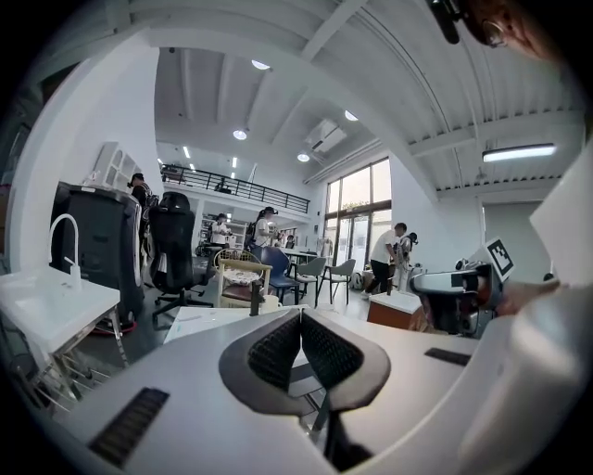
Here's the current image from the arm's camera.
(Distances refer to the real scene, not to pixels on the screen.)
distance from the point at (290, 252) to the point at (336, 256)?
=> around 3.94 m
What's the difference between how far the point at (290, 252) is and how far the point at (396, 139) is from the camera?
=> around 1.05 m
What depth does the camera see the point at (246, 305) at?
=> around 0.93 m
